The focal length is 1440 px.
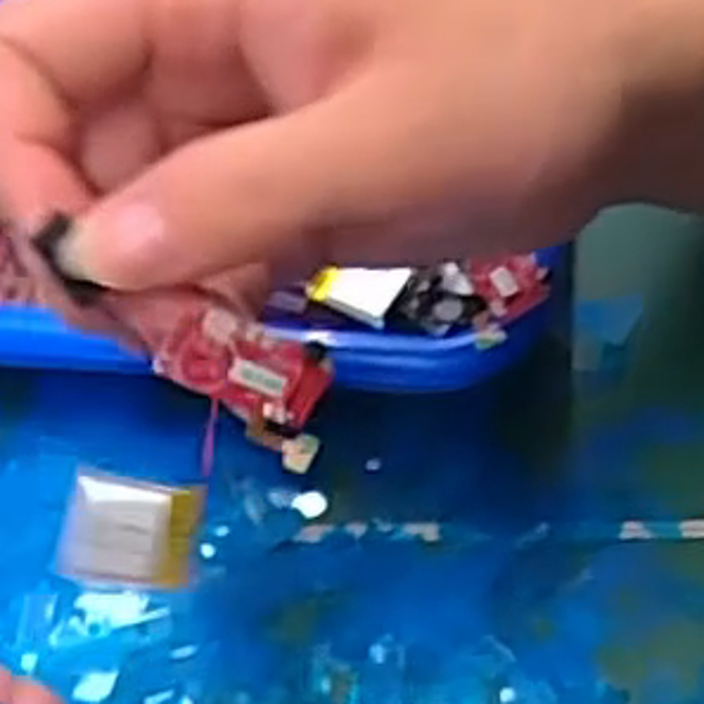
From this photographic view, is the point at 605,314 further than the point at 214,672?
Yes

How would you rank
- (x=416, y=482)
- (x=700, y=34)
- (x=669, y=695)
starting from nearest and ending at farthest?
(x=700, y=34)
(x=669, y=695)
(x=416, y=482)

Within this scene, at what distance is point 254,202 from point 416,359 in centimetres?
11.3

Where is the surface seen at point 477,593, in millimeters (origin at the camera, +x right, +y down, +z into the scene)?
(29, 57, 338)

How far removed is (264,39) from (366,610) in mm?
146

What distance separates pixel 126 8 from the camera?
0.245 metres

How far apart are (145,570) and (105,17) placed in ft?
0.316

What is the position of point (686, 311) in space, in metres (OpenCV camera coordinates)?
(0.088, -0.011, 0.377)

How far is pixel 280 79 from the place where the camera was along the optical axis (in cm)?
25.0

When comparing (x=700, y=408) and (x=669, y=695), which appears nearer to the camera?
(x=669, y=695)

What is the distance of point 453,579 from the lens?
1.116ft

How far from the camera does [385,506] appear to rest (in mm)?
351

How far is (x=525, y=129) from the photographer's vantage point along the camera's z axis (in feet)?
0.815

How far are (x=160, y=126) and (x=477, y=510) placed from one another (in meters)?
0.135

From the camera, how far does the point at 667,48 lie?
0.880 feet

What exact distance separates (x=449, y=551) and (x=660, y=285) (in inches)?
3.68

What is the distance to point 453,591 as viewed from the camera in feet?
1.109

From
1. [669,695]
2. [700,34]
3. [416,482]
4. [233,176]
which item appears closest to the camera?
[233,176]

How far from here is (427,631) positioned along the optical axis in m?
0.333

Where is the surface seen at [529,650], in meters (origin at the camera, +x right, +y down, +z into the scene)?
(0.041, 0.068, 0.329)

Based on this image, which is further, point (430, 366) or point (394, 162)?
point (430, 366)

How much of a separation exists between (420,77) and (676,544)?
151 mm

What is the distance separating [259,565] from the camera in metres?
0.345
